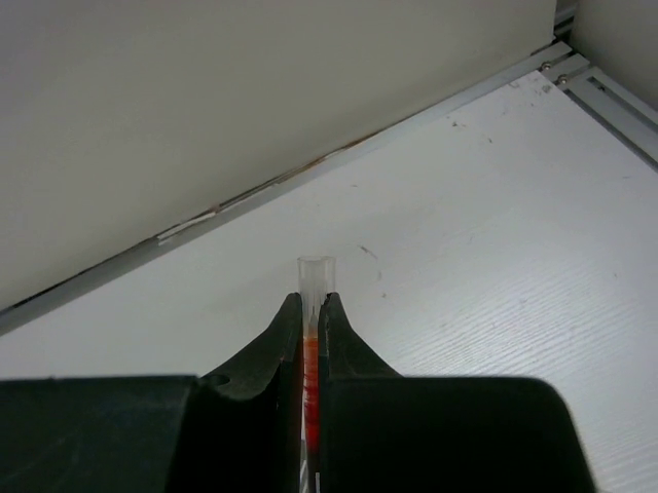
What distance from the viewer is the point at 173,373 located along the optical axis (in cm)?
39.9

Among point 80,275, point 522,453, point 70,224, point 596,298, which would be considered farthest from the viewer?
point 80,275

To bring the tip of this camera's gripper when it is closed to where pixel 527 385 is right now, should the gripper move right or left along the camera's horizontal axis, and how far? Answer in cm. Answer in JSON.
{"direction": "right", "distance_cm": 2.1}

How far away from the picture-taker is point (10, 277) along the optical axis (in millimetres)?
494

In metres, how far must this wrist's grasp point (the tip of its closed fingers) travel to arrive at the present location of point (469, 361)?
0.219

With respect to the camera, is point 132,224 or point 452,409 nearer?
point 452,409

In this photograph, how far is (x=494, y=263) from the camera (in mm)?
355

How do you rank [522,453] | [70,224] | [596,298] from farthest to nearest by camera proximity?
[70,224] > [596,298] > [522,453]

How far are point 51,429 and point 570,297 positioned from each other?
1.187 feet

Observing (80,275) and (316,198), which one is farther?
(80,275)

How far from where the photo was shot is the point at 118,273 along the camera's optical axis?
0.496 meters

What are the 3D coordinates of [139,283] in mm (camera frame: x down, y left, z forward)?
(40, 224, 473)

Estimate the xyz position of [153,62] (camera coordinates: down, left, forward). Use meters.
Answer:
(-0.169, 0.160, 0.362)

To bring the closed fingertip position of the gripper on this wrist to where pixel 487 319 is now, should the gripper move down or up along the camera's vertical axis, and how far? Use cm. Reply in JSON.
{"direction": "down", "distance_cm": 3.9}

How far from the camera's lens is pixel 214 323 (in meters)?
0.414

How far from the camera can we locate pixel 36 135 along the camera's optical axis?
377mm

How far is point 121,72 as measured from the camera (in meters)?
0.361

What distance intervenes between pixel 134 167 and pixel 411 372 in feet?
1.155

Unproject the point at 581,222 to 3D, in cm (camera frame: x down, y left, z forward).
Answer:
(-2.4, -21.7, 34.9)

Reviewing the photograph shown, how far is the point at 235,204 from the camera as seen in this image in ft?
1.621

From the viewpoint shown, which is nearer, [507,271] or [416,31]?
[507,271]

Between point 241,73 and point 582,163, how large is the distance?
33.6 cm

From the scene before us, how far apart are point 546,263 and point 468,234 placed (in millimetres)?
70

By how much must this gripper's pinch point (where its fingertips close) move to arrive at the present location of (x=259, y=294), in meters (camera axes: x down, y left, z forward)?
(0.026, 0.067, 0.265)

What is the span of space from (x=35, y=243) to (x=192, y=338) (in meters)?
0.233

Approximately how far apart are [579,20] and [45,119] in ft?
1.857

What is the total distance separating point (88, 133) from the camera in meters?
0.392
